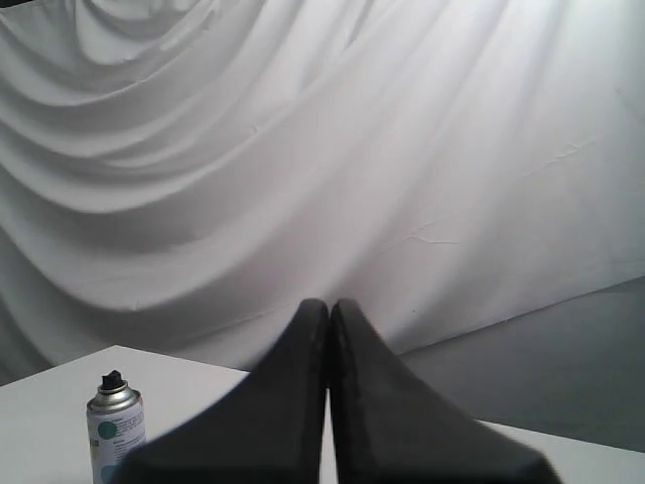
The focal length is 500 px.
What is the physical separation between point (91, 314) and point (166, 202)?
530mm

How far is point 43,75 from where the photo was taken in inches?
62.53

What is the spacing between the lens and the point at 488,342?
989 mm

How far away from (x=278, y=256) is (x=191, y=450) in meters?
1.153

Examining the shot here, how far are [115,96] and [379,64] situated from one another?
818mm

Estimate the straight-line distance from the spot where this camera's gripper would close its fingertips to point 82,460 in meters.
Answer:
0.735

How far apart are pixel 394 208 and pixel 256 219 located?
1.212 ft

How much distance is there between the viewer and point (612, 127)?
0.834 meters

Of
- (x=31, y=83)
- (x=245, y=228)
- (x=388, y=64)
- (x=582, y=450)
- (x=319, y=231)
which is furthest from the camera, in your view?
(x=31, y=83)

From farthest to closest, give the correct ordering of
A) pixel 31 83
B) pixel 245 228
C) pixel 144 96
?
pixel 31 83
pixel 144 96
pixel 245 228

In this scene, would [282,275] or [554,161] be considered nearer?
[554,161]

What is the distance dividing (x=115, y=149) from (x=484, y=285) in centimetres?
108.8

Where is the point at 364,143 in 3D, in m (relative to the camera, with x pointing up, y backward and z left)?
(0.167, -1.056, -0.091)

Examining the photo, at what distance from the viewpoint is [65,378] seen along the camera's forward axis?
3.320ft

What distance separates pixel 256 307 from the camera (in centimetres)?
126.6

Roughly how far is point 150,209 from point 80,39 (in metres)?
0.551

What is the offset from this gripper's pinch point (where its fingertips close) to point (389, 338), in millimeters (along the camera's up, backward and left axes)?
(-220, -967, -147)

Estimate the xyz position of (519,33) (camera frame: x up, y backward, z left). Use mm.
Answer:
(332, -885, -349)

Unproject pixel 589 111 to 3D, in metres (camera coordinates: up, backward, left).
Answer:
(0.187, -0.848, -0.452)

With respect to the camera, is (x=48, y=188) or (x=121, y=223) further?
(x=48, y=188)

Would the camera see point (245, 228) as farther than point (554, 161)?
Yes

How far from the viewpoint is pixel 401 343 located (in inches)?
42.38

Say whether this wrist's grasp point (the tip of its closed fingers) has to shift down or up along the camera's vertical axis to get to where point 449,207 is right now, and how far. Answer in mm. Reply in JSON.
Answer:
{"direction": "up", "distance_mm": 63}

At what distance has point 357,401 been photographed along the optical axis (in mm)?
73

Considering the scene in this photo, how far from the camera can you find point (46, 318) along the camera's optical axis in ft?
5.688

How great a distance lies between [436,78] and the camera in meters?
0.959

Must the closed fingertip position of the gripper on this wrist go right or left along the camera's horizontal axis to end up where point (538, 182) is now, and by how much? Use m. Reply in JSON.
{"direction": "right", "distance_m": 0.390}
